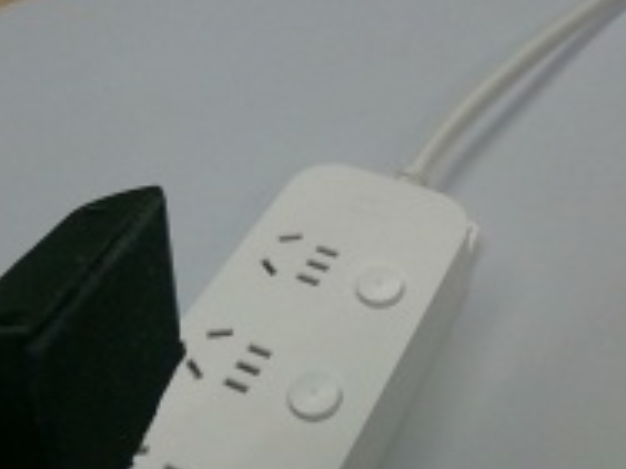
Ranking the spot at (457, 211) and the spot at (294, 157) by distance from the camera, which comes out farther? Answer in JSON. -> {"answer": "spot at (294, 157)"}
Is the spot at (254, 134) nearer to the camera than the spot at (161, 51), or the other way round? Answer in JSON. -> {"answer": "spot at (254, 134)"}
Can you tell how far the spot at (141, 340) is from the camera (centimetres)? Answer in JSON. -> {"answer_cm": 9.8}
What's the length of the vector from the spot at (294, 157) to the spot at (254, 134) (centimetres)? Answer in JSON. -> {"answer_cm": 2.7}
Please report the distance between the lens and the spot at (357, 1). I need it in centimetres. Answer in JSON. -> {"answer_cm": 40.5}
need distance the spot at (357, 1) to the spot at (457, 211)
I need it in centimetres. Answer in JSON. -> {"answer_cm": 20.3}
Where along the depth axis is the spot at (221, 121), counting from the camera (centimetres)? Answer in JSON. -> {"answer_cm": 34.6}
